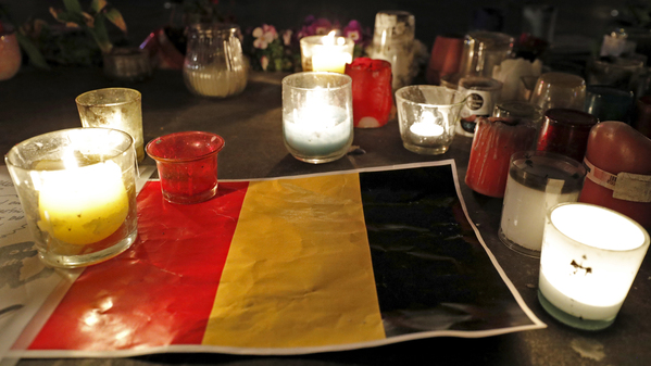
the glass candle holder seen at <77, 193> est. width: 9.3 cm
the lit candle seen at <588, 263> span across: 5.9 cm
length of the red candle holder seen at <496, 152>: 7.1 cm
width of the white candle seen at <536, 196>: 5.2 cm
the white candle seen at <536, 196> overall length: 7.4 cm
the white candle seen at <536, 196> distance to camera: 41.3 cm
